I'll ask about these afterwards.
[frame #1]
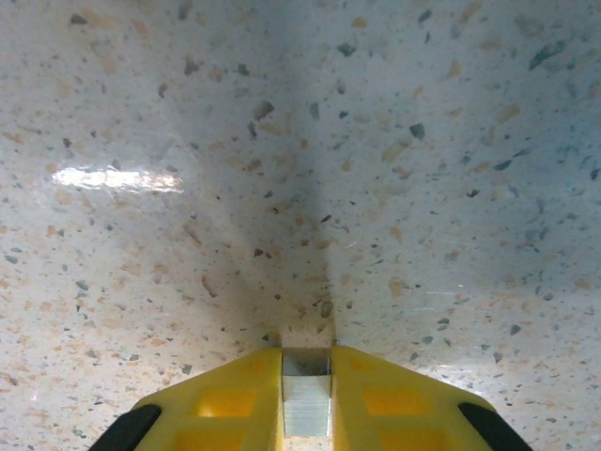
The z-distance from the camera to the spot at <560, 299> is 8 centimeters.
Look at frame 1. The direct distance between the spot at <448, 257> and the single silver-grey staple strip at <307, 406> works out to 5 centimeters.
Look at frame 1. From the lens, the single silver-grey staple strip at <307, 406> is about 9 centimeters away.
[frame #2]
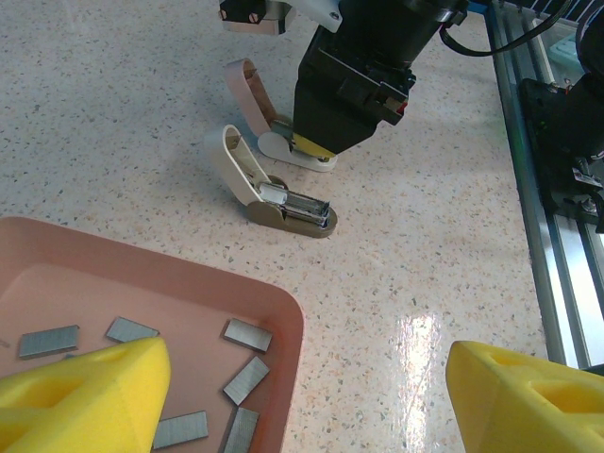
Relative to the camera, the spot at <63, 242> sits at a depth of 20 centimeters.
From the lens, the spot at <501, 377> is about 7 centimeters away.
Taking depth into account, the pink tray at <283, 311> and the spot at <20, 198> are 20 centimeters apart.
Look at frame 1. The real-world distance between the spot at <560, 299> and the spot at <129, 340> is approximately 10 centimeters.
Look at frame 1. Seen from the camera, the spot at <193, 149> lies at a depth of 6 centimeters.
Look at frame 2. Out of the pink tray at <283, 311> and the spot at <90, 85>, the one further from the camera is the spot at <90, 85>.
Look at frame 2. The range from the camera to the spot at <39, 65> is 32 centimeters.
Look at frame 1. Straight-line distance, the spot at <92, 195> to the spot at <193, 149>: 2 centimeters.
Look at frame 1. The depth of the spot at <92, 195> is 7 centimeters.
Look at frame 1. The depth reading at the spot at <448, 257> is 8 centimeters.
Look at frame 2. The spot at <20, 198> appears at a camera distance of 25 centimeters.
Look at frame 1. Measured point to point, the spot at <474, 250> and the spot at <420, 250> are 1 centimeter apart.
